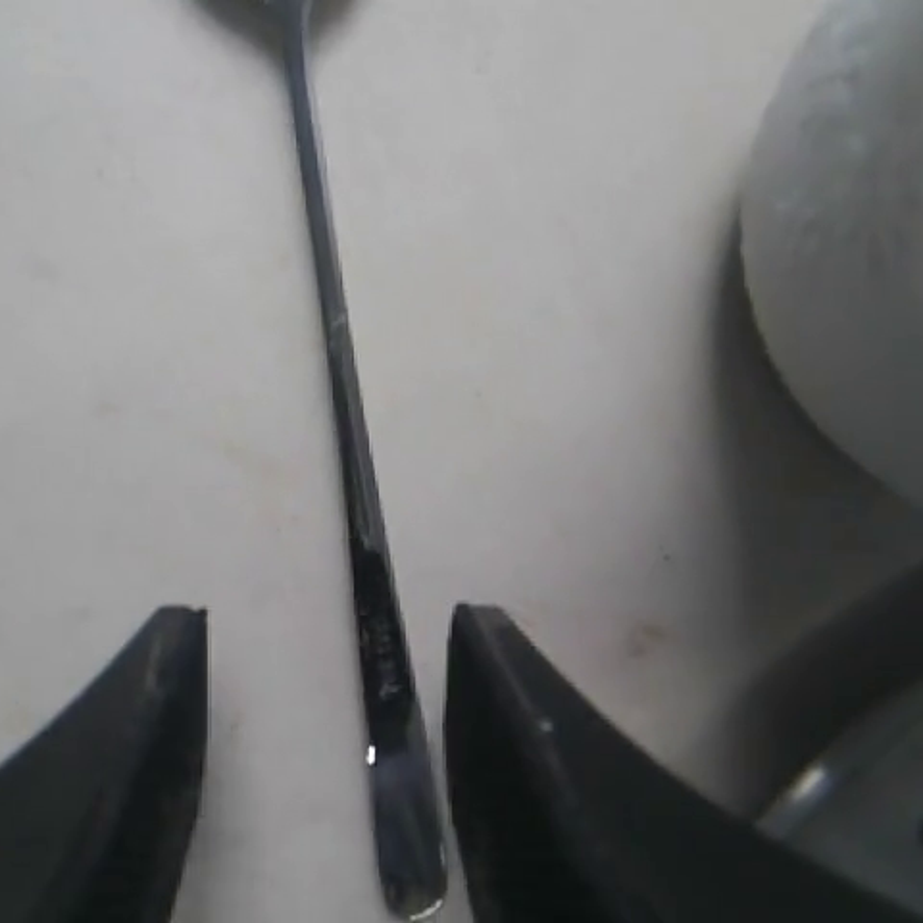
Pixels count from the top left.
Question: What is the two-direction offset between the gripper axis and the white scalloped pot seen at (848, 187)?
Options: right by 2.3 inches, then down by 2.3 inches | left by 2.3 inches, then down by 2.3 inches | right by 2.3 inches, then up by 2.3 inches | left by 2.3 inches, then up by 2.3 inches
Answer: right by 2.3 inches, then up by 2.3 inches

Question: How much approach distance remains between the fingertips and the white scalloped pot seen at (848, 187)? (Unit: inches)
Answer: 0.3 inches

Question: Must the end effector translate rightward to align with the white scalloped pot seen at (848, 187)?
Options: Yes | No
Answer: Yes

